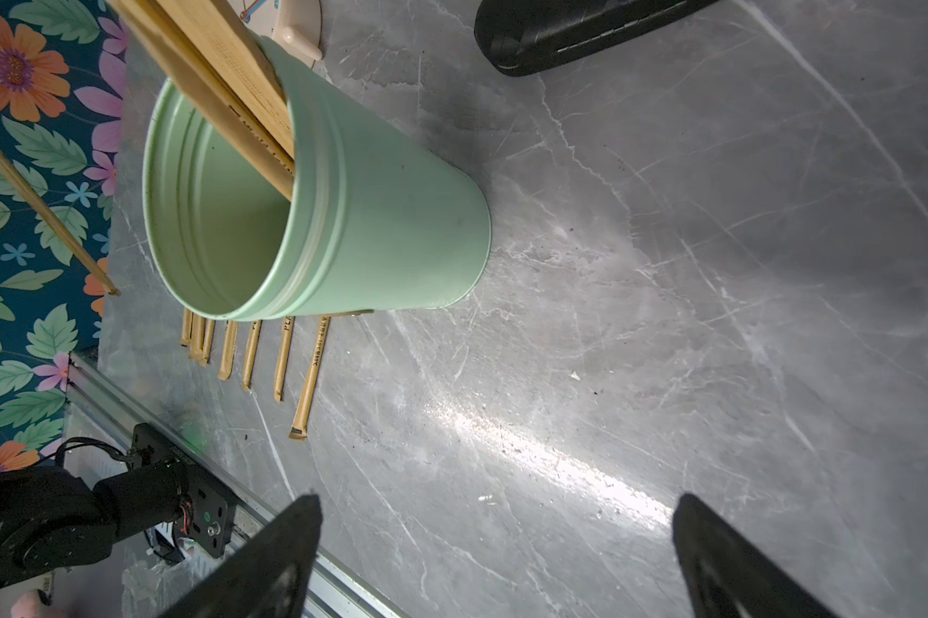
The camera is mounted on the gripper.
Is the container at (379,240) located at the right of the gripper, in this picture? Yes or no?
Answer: no
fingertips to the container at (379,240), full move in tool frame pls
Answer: 49mm left, 43mm up and 93mm forward
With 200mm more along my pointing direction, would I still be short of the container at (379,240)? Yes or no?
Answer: no
